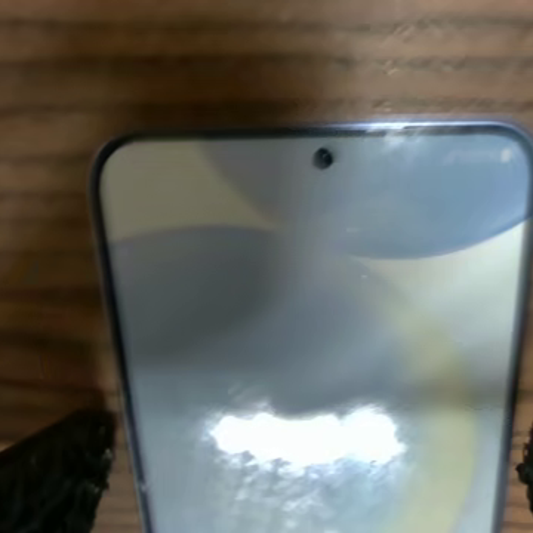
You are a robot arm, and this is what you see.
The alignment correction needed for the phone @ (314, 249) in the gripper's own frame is 0.001 m left and 0.036 m up.
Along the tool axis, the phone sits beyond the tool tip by 0.012 m.
